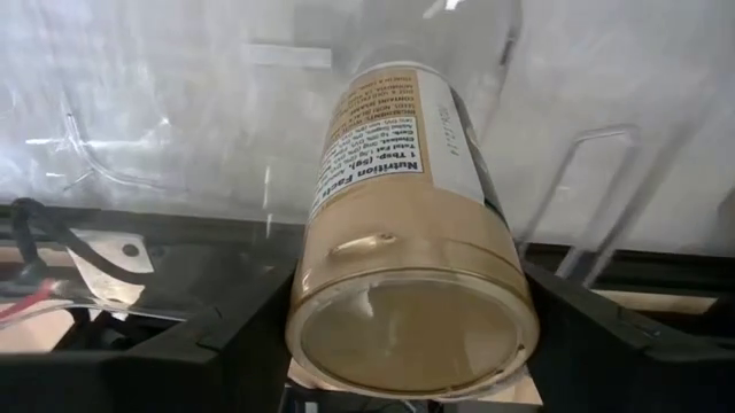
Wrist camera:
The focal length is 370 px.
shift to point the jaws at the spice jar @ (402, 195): 0.003 metres to the left, 0.029 metres up
